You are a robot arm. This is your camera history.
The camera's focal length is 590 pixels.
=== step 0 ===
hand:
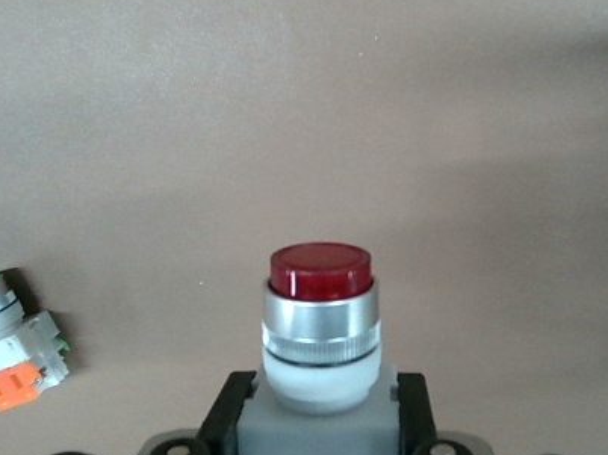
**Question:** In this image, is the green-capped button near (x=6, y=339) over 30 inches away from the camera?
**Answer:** No.

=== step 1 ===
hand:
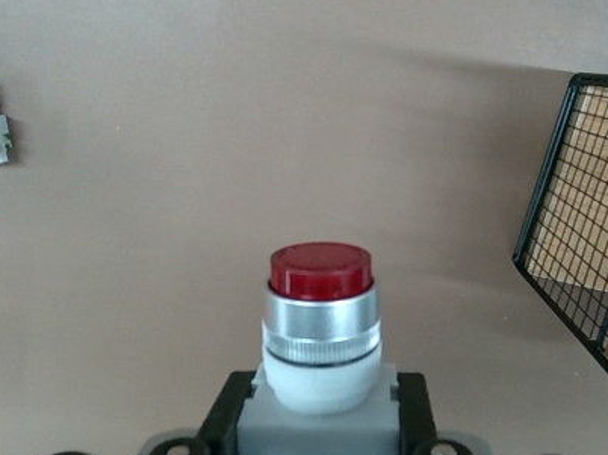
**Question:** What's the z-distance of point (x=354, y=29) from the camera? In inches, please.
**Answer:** Around 17 inches.

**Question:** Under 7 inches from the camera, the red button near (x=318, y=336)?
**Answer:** Yes.

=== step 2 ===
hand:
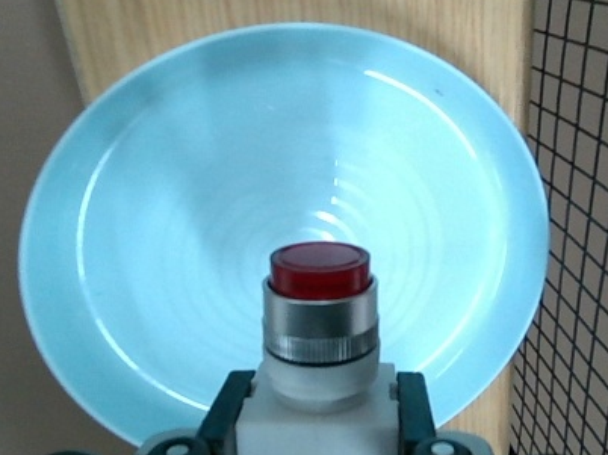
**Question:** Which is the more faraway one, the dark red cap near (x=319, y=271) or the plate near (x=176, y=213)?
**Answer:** The plate.

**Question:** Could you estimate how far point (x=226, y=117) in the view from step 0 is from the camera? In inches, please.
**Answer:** Around 11 inches.

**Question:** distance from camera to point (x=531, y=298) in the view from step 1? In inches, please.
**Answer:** Around 19 inches.

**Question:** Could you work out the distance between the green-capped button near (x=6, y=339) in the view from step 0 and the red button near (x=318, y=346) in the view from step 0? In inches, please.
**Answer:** Around 9 inches.

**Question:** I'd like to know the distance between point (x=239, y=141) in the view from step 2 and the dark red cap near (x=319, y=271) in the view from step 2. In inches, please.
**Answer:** Around 3 inches.

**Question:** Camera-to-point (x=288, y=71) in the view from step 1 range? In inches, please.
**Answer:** Around 17 inches.

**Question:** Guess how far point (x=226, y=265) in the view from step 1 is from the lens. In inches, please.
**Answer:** Around 19 inches.

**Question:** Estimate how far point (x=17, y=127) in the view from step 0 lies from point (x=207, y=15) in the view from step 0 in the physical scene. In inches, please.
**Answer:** Around 4 inches.

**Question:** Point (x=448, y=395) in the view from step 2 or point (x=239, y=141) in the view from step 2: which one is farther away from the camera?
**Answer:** Point (x=448, y=395) in the view from step 2.

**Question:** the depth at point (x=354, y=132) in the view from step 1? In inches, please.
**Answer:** Around 17 inches.

